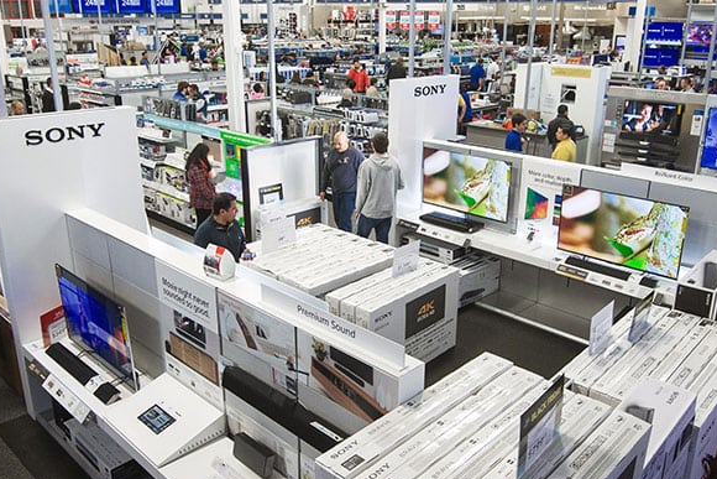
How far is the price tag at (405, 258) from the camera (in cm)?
451.6
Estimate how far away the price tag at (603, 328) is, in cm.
310.4
